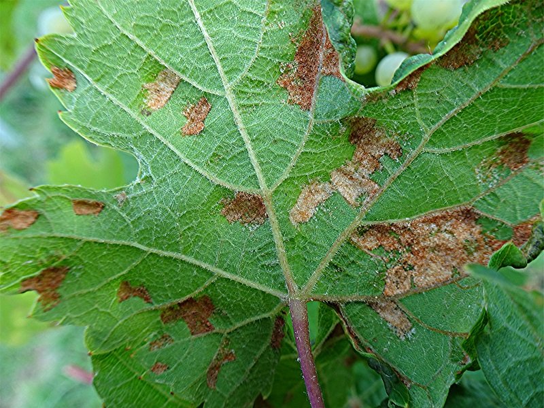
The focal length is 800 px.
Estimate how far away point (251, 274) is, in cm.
17.7
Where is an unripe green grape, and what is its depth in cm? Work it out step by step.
Position in the image: (389, 67)
Edge pixels: (377, 83), (400, 52)
Apparent span = √((400 − 377)² + (83 − 52)²) = 39 px
Physical span ≈ 1.0 cm
Depth = focal length × physical span / apparent span = 800 × 1.0 / 39 = 20.5 cm
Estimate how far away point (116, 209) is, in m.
0.172
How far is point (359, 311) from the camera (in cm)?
17.7
